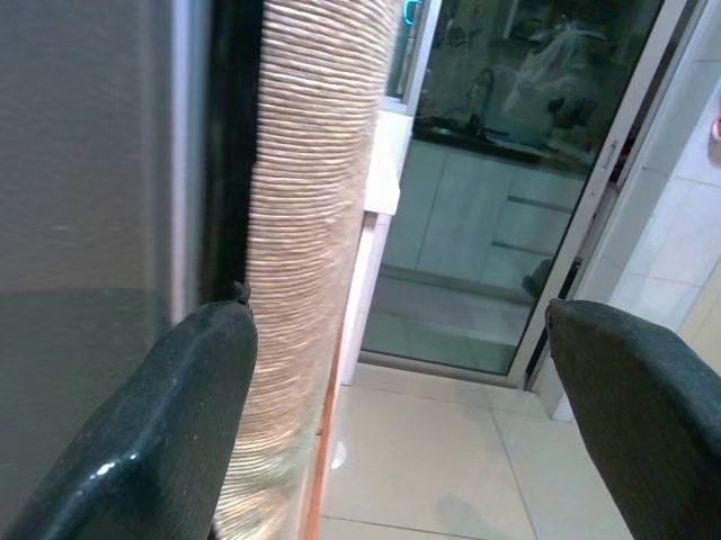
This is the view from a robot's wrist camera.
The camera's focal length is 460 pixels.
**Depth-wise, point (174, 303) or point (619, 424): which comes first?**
Point (619, 424).

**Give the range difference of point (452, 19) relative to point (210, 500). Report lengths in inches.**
40 inches.

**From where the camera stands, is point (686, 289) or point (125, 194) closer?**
Point (125, 194).

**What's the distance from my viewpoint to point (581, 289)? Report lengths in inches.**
51 inches.

